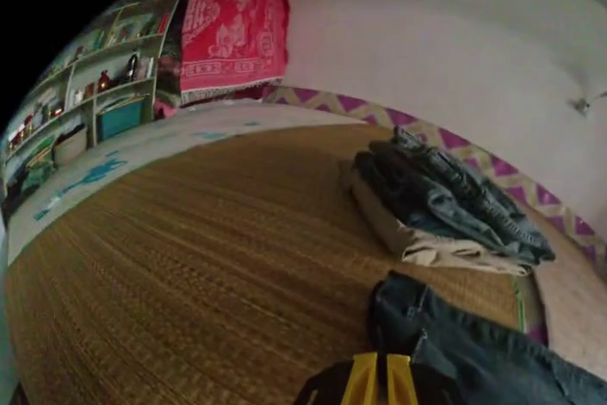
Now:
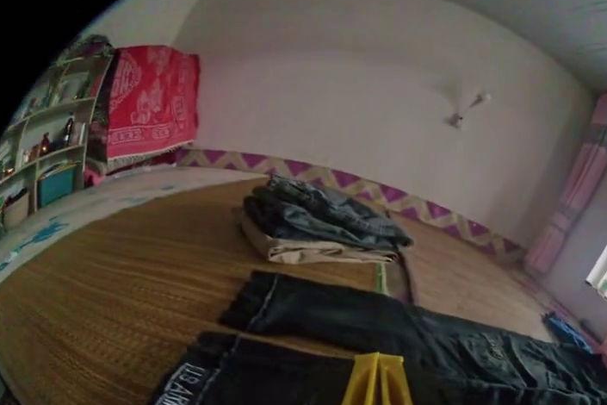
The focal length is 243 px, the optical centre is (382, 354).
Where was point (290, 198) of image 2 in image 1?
[435, 174]
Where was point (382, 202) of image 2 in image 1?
[490, 174]
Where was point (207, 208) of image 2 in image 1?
[301, 154]
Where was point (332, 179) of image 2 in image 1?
[438, 138]
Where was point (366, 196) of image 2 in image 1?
[473, 163]
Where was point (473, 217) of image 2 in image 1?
[582, 214]
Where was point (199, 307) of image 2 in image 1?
[307, 335]
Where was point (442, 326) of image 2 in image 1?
[571, 382]
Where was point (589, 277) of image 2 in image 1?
out of view
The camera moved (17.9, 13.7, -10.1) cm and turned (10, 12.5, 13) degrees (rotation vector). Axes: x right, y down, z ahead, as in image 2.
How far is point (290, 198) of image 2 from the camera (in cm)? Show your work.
Match in image 1: (435, 174)
Lens distortion: too large to triangulate
Depth by eye ≈ 52.2 cm
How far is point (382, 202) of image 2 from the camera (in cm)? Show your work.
Match in image 1: (490, 174)
Lens distortion: too large to triangulate
Depth by eye ≈ 205.7 cm
